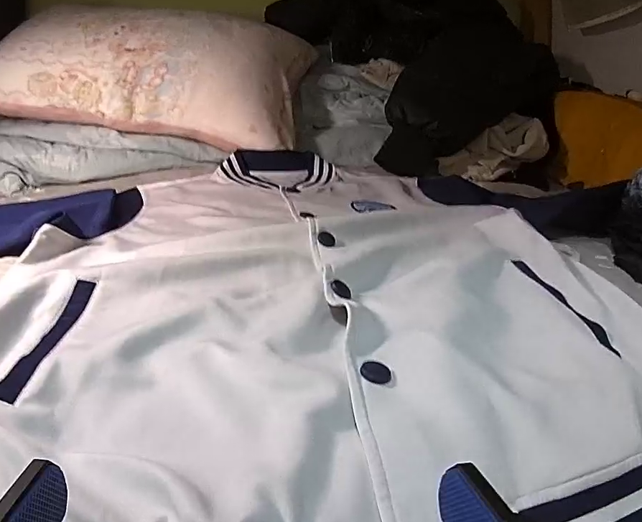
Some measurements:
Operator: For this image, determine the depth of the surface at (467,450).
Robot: Somewhere near 0.188 m.
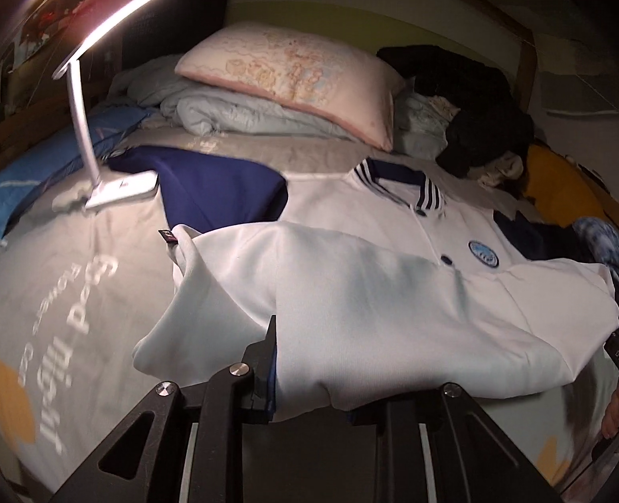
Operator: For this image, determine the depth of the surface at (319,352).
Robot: Somewhere near 0.088 m.
